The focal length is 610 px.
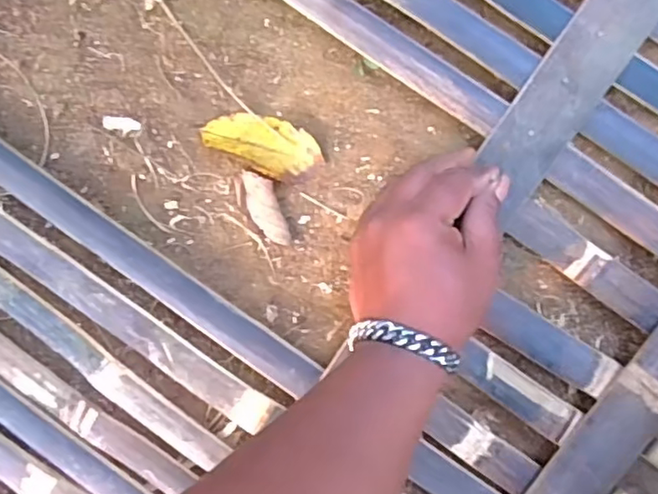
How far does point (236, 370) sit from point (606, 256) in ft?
0.88

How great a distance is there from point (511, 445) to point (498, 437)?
0.045 feet

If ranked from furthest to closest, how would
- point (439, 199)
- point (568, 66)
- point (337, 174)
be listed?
point (337, 174) → point (568, 66) → point (439, 199)

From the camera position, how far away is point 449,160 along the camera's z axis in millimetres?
396

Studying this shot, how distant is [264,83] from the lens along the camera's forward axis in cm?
44.2

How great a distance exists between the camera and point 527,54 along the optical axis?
0.40 meters

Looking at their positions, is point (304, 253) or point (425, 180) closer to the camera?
point (425, 180)

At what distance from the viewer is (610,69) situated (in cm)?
39.0

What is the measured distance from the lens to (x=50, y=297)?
0.45 meters

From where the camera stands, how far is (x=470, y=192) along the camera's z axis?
36.1 centimetres

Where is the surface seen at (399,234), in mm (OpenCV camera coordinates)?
(40, -7, 344)

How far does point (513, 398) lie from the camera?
41.6cm

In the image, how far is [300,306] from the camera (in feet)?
1.46

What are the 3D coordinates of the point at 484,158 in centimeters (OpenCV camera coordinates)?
(10.1, -5.8, 39.9)

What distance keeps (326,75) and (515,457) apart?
29.6 cm

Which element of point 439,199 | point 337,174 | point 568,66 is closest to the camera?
point 439,199

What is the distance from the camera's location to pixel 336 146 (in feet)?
1.43

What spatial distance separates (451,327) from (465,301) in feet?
0.06

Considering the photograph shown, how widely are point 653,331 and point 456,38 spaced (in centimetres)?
23.3

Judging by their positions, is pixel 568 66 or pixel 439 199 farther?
pixel 568 66

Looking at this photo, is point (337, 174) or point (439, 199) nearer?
point (439, 199)

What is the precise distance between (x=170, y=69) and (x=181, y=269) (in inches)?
5.82

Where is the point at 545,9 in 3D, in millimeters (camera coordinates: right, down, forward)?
(142, -156, 401)
